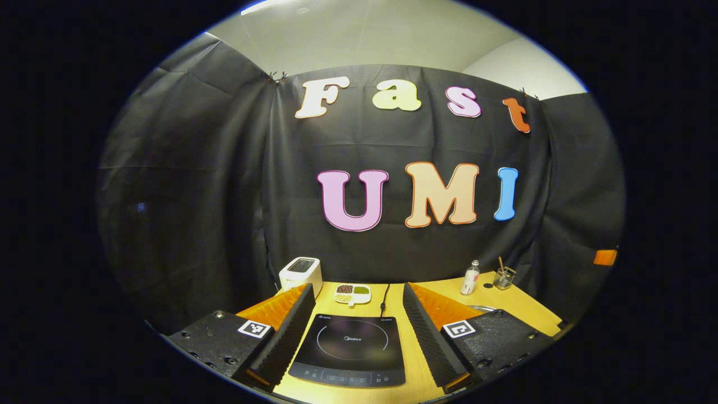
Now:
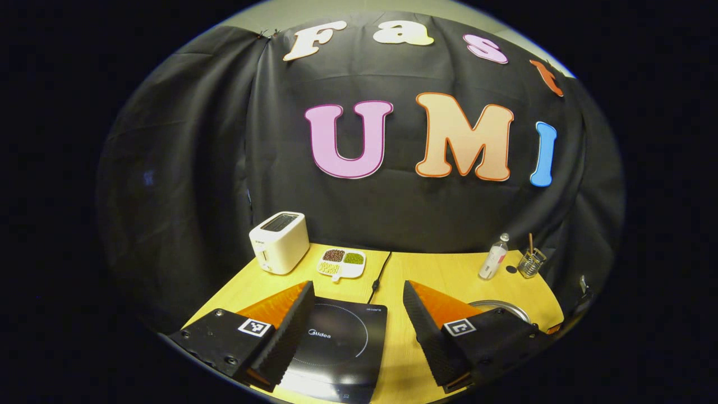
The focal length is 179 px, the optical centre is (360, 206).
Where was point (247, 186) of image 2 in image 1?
[263, 234]
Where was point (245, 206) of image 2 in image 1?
[261, 251]
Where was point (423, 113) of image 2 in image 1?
[410, 179]
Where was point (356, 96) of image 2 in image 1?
[359, 163]
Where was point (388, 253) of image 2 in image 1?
[387, 285]
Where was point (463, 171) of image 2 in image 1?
[440, 220]
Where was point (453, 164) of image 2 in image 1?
[432, 216]
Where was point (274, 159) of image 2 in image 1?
[291, 213]
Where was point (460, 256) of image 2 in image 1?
[444, 282]
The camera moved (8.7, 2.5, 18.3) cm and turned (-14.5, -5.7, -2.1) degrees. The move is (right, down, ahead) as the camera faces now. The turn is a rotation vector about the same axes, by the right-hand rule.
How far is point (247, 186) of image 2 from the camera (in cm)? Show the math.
Same point in image 1: (263, 234)
Lens distortion: too large to triangulate
Depth by eye ≈ 65.0 cm
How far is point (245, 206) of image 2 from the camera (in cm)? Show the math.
Same point in image 1: (261, 251)
Lens distortion: too large to triangulate
Depth by eye ≈ 65.7 cm
